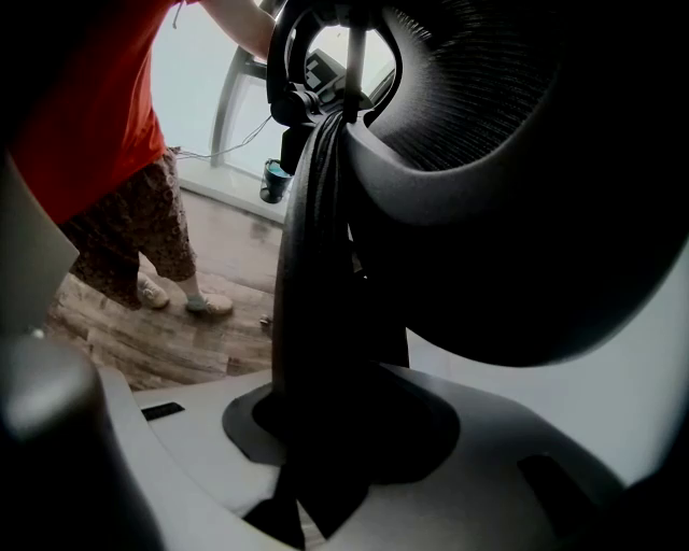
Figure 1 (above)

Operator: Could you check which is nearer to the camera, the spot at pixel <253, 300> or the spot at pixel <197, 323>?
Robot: spot at pixel <197, 323>
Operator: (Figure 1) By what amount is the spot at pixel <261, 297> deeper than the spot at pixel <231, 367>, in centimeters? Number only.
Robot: 26.8
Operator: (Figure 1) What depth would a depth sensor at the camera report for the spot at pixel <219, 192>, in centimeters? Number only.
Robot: 98.9
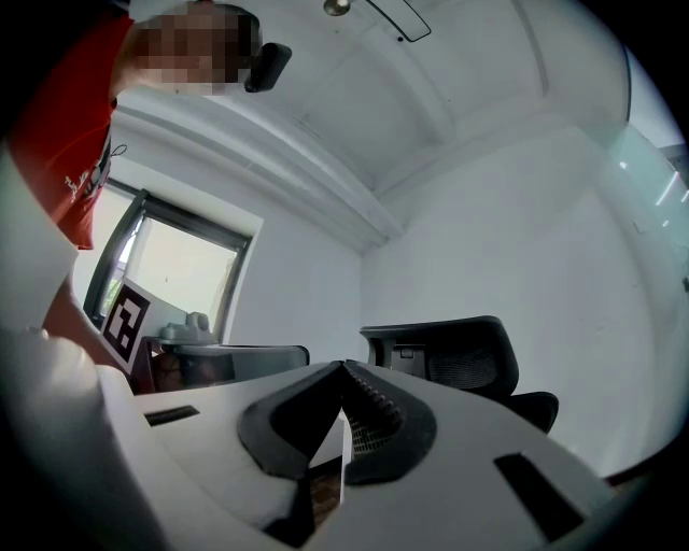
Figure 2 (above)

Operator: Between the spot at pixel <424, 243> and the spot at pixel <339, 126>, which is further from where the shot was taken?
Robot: spot at pixel <339, 126>
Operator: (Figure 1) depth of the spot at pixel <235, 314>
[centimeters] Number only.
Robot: 82.1
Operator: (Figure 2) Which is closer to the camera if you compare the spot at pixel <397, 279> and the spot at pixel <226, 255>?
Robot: spot at pixel <226, 255>
